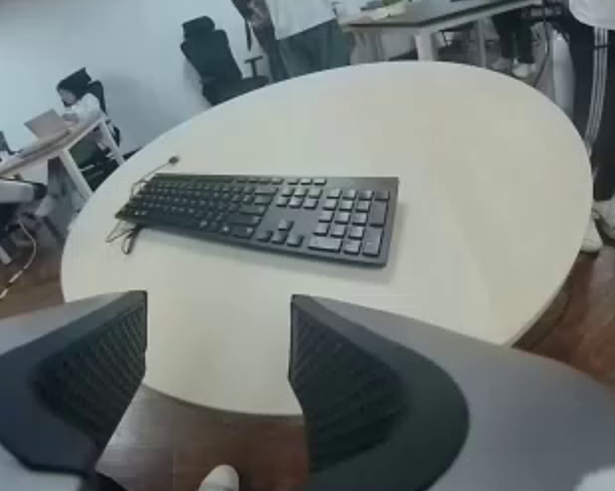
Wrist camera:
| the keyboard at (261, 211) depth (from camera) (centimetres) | 37 |
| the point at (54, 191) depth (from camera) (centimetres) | 159 |
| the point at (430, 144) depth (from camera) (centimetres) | 43 |
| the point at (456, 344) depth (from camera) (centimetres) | 7 |
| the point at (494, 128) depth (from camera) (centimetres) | 41 |
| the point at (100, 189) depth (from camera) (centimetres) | 59 |
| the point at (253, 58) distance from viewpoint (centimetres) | 234 |
